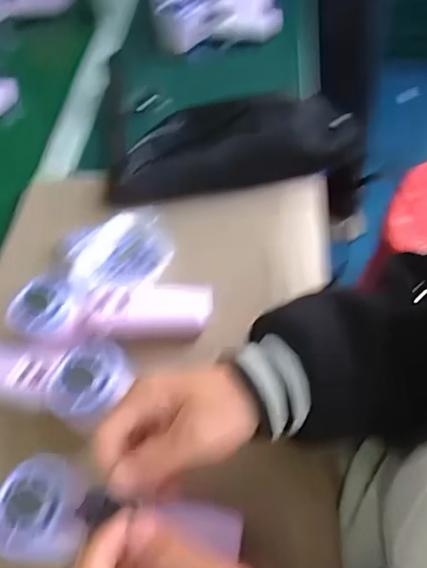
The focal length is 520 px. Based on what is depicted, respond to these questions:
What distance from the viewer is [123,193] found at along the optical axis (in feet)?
1.960

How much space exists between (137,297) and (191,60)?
0.514 m

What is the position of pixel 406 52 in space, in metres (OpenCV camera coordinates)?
(0.655, -0.788, 1.760)

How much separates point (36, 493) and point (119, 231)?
27.7cm

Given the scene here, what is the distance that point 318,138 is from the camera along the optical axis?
23.85 inches

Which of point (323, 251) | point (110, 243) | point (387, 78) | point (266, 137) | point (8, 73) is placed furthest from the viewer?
point (387, 78)

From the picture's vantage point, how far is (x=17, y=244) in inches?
22.74

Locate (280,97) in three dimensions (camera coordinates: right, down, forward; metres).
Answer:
(0.075, -0.209, 0.581)

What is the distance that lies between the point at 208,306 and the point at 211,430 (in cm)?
17.7

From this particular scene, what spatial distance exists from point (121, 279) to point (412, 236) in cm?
60.1

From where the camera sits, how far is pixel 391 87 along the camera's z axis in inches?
72.26

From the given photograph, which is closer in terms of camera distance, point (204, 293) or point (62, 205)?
point (204, 293)

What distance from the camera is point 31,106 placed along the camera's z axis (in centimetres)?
101.9

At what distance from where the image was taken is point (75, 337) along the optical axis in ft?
1.496

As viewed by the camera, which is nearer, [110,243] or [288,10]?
[110,243]

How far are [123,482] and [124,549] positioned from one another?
0.136 feet

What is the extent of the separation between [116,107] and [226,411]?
642 mm

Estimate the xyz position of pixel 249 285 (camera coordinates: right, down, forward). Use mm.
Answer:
(49, 1, 709)

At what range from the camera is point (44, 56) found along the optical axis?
93.7 centimetres

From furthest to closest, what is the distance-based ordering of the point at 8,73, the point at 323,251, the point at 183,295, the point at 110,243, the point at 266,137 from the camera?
the point at 8,73 > the point at 323,251 > the point at 266,137 > the point at 110,243 > the point at 183,295

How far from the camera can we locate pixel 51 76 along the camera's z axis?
38.60 inches

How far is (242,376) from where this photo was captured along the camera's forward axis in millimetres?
336

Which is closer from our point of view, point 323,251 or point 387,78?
point 323,251
